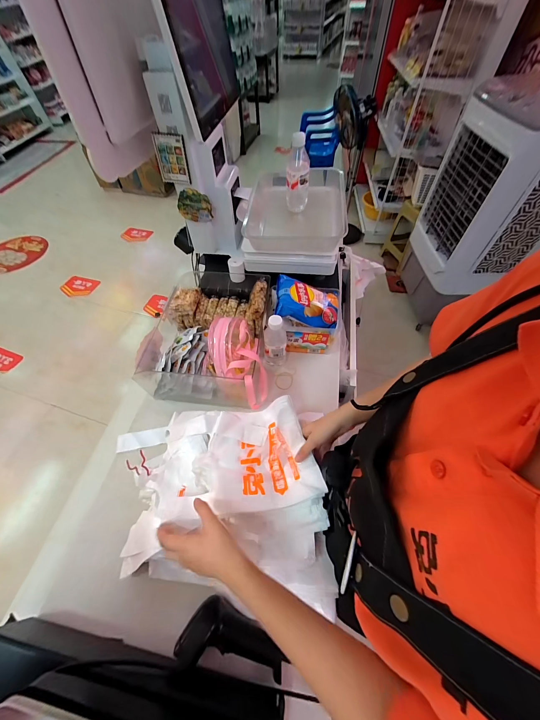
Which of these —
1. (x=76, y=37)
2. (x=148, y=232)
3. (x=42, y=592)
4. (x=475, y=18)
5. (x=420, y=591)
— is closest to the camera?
(x=420, y=591)

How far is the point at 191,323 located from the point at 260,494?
479 mm

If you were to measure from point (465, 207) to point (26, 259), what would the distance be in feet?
9.71

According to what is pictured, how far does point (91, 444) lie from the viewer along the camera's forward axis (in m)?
1.34

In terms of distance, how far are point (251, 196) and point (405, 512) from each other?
2.613ft

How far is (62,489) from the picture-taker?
123.2cm

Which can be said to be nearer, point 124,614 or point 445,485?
point 445,485

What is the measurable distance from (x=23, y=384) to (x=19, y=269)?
112.6 centimetres

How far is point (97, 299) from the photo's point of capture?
72.43 inches

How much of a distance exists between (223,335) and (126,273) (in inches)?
75.89

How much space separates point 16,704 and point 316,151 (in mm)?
2661

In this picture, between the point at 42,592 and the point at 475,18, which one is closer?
the point at 42,592

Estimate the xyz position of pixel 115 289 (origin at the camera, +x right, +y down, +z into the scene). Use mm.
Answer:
(-1154, -529, 1973)

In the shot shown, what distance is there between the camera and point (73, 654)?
1.180 feet

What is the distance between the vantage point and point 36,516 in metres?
1.14

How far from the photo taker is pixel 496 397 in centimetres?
18.4

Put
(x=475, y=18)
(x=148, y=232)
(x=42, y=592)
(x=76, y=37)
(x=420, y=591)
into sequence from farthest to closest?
(x=148, y=232) > (x=475, y=18) > (x=42, y=592) > (x=76, y=37) > (x=420, y=591)

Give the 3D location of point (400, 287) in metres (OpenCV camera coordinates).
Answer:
(0.893, -0.494, 1.799)

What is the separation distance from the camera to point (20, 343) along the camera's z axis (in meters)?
1.67

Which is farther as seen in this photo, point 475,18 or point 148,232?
point 148,232

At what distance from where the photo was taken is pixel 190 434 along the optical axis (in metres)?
0.54

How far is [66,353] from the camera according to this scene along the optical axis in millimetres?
1755

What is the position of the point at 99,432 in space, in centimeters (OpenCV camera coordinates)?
(-87.8, 37.6, 136.1)
